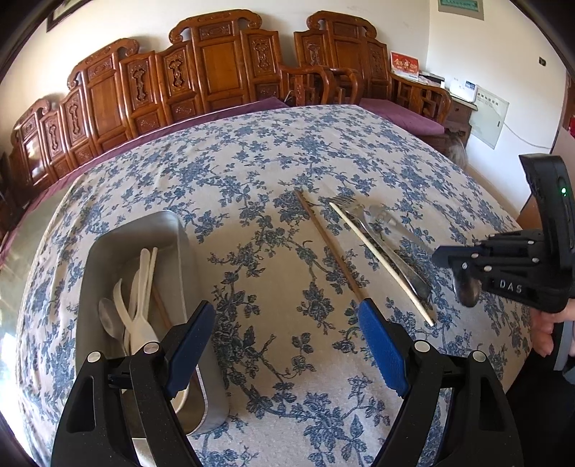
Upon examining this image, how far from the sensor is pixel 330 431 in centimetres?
12.2

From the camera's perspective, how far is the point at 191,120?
3.061 feet

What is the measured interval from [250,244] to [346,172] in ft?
0.670

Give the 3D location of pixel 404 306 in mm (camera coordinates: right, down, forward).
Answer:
(114, 61, 189)

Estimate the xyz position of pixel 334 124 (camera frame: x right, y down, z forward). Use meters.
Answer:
(0.120, -0.303, 0.492)

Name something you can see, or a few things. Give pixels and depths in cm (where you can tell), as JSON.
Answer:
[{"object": "brown chopstick", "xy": [331, 247], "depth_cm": 23.7}, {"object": "fork", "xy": [354, 210], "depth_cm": 27.6}, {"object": "cabinet", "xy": [460, 111]}, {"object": "blue floral cloth", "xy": [288, 162], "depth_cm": 35.5}, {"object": "grey metal tray", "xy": [180, 230], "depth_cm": 19.3}, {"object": "pale chopstick", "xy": [382, 261], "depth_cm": 22.2}]

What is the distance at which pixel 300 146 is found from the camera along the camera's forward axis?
404 mm

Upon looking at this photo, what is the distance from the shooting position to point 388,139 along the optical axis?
1.459 ft

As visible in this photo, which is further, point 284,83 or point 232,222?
point 284,83

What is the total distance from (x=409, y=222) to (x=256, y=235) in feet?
0.660

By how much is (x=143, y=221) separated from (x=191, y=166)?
20.9 centimetres

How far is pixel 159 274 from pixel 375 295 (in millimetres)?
230

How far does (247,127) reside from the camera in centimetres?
48.8

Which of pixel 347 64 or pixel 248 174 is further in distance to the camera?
pixel 347 64

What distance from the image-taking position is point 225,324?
0.185m

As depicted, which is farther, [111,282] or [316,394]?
[111,282]

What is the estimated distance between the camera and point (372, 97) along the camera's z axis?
1.202 m

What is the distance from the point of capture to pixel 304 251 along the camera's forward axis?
23.7 cm
